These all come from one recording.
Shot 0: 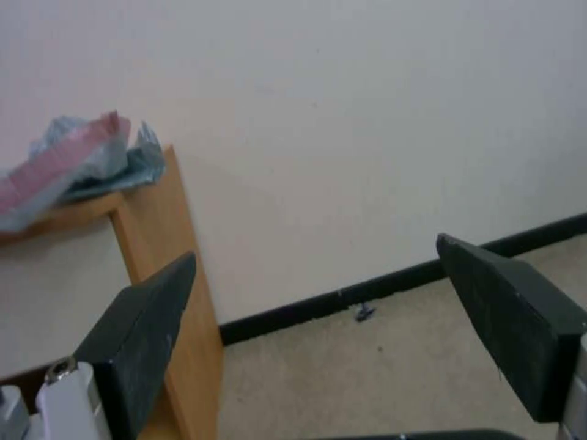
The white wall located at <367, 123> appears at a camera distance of 786 mm.
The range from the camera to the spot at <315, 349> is 803 mm.
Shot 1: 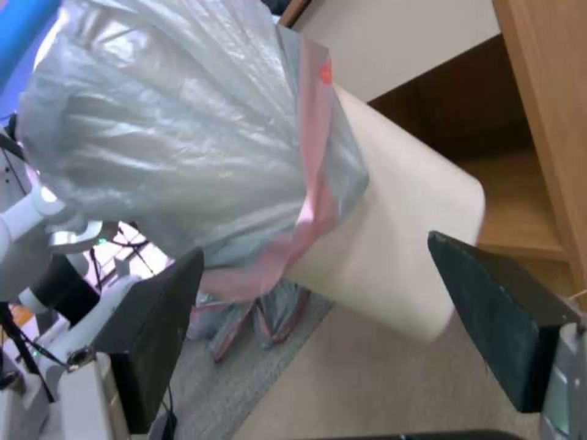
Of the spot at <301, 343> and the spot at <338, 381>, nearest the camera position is the spot at <338, 381>.
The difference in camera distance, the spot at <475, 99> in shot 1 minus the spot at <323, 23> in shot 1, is 209 mm.
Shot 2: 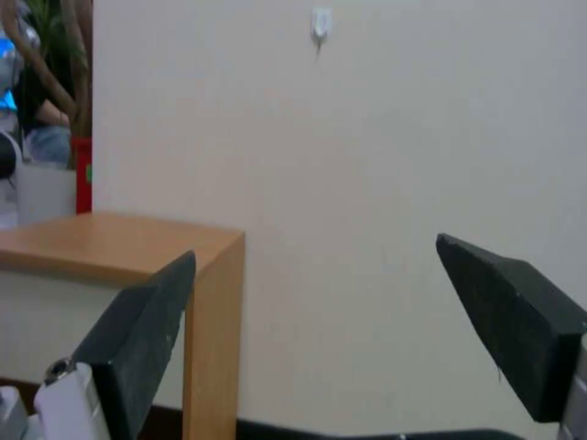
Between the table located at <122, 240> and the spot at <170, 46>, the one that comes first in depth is the table located at <122, 240>.
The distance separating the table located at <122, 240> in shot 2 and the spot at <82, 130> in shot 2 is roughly 855 mm.
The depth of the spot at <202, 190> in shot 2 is 786 mm.
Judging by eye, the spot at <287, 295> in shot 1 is 780 mm from the camera.
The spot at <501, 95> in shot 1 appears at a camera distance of 642 mm.
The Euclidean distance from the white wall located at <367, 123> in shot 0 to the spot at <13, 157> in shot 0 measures 849 mm.
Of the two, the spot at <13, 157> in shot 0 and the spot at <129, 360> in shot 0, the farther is the spot at <13, 157> in shot 0.
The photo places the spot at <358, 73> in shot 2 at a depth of 716 mm.
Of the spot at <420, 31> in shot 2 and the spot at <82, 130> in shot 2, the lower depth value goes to the spot at <420, 31> in shot 2.
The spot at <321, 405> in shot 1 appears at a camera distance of 530 mm.
